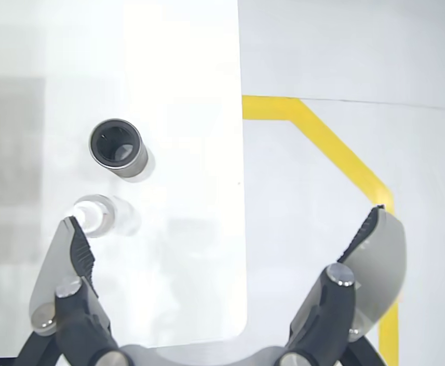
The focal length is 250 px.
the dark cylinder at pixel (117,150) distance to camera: 30.8 centimeters
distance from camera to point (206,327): 30.6 centimeters
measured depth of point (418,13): 119.9 centimeters
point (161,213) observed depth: 31.2 centimeters
